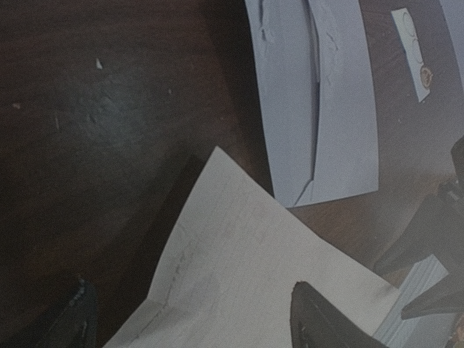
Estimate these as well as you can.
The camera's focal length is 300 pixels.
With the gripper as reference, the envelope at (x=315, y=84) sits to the right.
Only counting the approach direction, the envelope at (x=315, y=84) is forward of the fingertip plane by 4.6 inches.
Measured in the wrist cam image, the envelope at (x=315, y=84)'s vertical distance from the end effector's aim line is 1.9 inches up.
